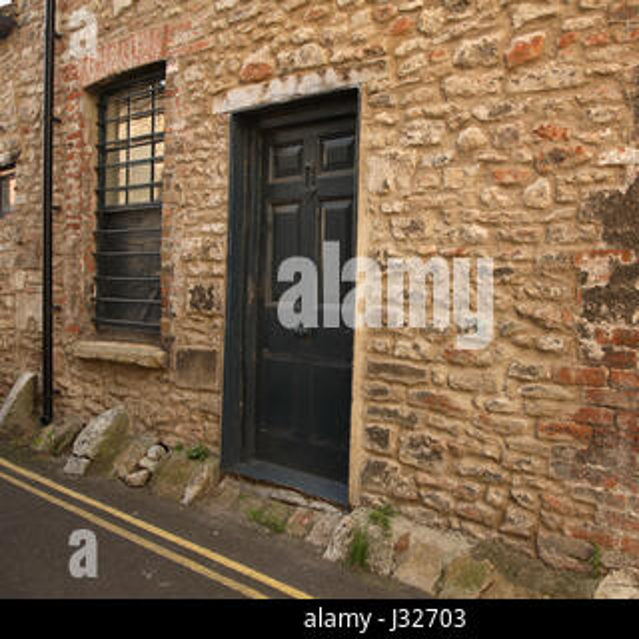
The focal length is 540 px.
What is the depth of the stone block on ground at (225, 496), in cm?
402.9
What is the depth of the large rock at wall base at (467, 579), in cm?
284.2
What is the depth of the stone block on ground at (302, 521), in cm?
359.3
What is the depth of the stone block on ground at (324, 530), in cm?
346.7
